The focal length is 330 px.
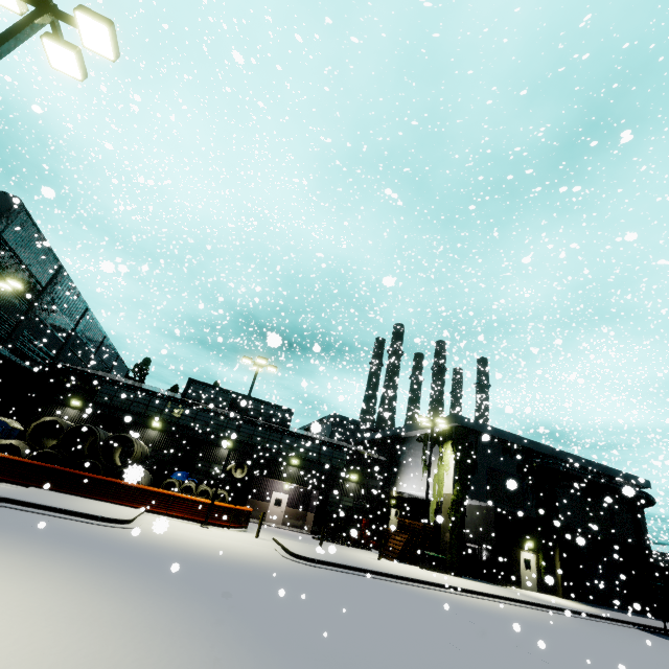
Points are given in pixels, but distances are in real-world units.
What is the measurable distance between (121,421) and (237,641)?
83.8ft

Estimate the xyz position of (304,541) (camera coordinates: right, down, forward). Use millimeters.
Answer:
(-2016, 14044, 22641)

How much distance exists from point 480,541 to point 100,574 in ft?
87.7

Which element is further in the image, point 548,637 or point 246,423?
point 246,423

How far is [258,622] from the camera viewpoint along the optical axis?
7.33 m

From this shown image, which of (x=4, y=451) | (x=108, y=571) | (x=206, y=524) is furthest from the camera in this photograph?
(x=4, y=451)

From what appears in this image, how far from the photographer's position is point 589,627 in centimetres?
1670

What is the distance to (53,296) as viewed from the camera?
28.4m

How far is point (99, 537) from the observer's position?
11289mm

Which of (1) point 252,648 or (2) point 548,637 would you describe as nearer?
(1) point 252,648

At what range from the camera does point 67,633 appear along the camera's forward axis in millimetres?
5109

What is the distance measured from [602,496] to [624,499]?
2894 millimetres

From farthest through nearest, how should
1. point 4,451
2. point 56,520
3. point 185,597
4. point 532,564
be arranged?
point 532,564 → point 4,451 → point 56,520 → point 185,597

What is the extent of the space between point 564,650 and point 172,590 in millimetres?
12793

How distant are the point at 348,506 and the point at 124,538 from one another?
22.4 m

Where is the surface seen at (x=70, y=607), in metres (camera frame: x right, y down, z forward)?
(-4.70, 4.86, 5.95)

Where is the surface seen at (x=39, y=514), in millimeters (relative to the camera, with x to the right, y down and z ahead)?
(-11063, 6755, 12531)

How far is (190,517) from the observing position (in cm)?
1873

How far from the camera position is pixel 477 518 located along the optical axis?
26953 mm

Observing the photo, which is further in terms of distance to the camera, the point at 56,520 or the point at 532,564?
the point at 532,564

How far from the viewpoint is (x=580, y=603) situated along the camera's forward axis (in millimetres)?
24016

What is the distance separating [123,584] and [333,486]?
25.0m

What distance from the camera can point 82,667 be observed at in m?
4.39
